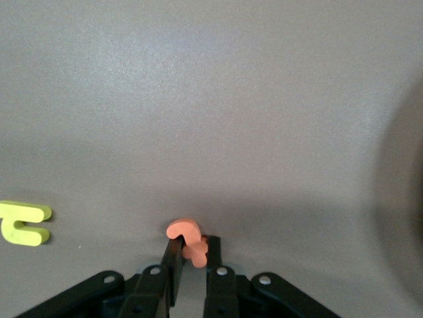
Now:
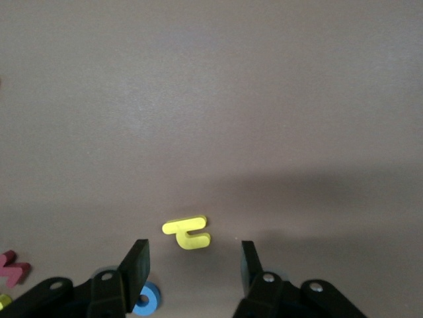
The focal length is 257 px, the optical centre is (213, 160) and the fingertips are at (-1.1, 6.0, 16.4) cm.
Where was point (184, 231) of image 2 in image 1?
[13, 219]
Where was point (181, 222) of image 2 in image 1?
[15, 208]
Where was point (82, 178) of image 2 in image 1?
out of view
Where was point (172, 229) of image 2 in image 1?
[0, 212]
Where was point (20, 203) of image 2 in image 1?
out of view
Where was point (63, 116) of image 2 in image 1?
out of view
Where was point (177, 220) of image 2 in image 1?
[12, 204]
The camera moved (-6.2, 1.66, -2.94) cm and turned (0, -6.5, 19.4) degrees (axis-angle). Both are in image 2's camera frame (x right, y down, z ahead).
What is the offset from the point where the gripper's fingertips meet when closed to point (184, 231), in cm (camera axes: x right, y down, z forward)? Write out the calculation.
Match in image 1: (13, 219)
Lens distortion: small
With the camera's turn undone = (13, 219) rotated by (0, 6.5, -19.4) degrees = (84, 269)
Shift in x = 84 − 184 = -100 px
Pixels from centre = 84 − 213 = -129 px
Depth = (focal length × move right − pixels from centre × move ahead) ÷ shift = (257 × (-6.2) − (-129) × (-2.94)) ÷ (-100) = (-1593.4 − 379.26) ÷ (-100) = -1972.66 ÷ (-100) = 19.7 cm
Right of the camera = (x − centre x) × depth ÷ focal length = (184 − 213) × 19.7 ÷ 257 = -2.2 cm
Down from the camera = (y − centre y) × depth ÷ focal length = (231 − 160) × 19.7 ÷ 257 = 5.4 cm
From the fingertips = (right, down, depth) − fingertips = (-2.2, 5.4, 19.7) − (-1.1, 6.0, 16.4) = (-1.1, -0.6, 3.3) cm
Between the fingers? no
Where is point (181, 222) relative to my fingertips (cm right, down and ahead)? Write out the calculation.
Match in image 1: (15, 208)
Lens distortion: small
With the camera's turn undone = (15, 208) rotated by (0, 6.5, -19.4) degrees = (82, 259)
Shift in x = 82 − 181 = -99 px
Pixels from centre = 82 − 213 = -131 px
Depth = (focal length × move right − pixels from centre × move ahead) ÷ shift = (257 × (-6.2) − (-131) × (-2.94)) ÷ (-99) = (-1593.4 − 385.14) ÷ (-99) = -1978.54 ÷ (-99) = 20.0 cm
Right of the camera = (x − centre x) × depth ÷ focal length = (181 − 213) × 20.0 ÷ 257 = -2.5 cm
Down from the camera = (y − centre y) × depth ÷ focal length = (222 − 160) × 20.0 ÷ 257 = 4.8 cm
From the fingertips = (right, down, depth) − fingertips = (-2.5, 4.8, 20.0) − (-1.1, 6.0, 16.4) = (-1.4, -1.2, 3.6) cm
Between the fingers? no
